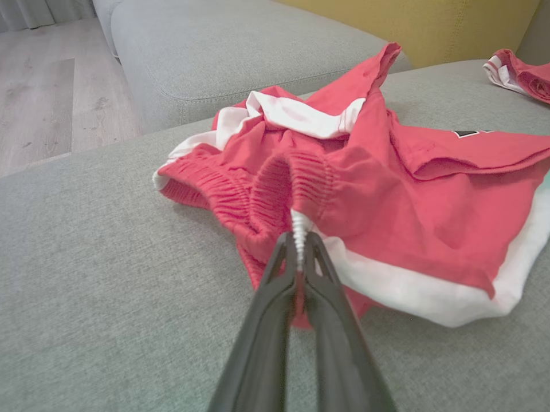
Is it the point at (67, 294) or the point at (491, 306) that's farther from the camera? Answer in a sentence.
From the camera's viewpoint, the farther of the point at (67, 294) and the point at (491, 306) is the point at (67, 294).
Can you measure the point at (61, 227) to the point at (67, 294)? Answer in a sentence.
The point at (61, 227) and the point at (67, 294) are 5.9 centimeters apart.
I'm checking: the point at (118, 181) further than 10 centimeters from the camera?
yes
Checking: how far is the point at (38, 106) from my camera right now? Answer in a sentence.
From the viewpoint of this photo, the point at (38, 106) is 125.9 centimeters away.
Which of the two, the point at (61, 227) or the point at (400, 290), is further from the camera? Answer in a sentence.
Between the point at (400, 290) and the point at (61, 227), the one that lies farther from the camera is the point at (61, 227).
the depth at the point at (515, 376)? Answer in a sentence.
In this image, the depth of the point at (515, 376) is roughly 10.8 centimeters.
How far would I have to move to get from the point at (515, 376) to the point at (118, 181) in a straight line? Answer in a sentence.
Going straight from the point at (515, 376) to the point at (118, 181) covers 27.0 centimeters.
